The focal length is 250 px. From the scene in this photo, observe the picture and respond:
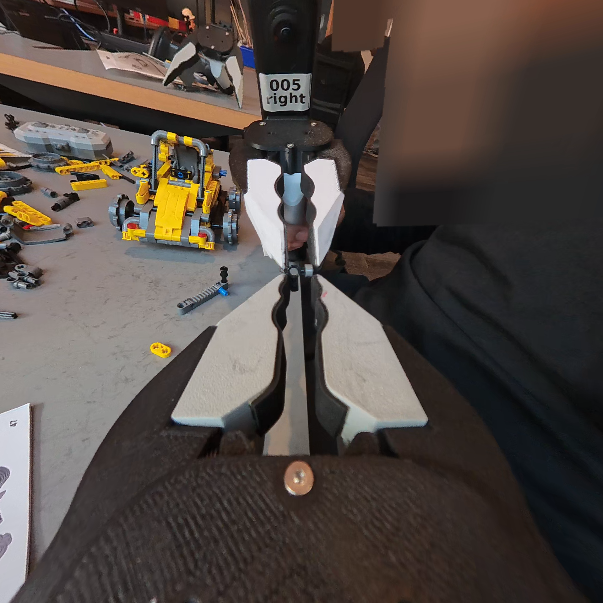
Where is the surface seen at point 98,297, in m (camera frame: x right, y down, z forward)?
(-0.173, -0.003, 0.215)

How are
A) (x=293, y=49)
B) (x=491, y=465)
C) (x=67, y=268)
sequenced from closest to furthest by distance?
(x=491, y=465) < (x=293, y=49) < (x=67, y=268)

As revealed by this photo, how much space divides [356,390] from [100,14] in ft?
12.45

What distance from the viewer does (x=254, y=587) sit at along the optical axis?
0.04m

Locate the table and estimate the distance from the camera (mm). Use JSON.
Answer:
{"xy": [98, 326], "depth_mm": 196}

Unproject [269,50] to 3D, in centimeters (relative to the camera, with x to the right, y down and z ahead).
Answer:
(-2.2, -17.1, 17.2)

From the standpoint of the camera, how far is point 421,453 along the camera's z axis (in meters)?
0.06

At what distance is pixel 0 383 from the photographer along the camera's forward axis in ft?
0.51

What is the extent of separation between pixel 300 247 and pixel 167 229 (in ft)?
0.44

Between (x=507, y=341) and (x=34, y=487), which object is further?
(x=507, y=341)

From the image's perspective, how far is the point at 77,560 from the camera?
4.0 cm

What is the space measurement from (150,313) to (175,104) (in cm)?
50.6

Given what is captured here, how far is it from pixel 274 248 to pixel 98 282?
7.15 inches

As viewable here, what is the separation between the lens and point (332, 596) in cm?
3.7

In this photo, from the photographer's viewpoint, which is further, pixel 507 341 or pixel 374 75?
pixel 374 75

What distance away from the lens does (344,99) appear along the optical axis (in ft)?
8.85

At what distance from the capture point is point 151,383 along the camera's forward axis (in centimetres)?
7.3

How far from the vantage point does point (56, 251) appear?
0.799ft
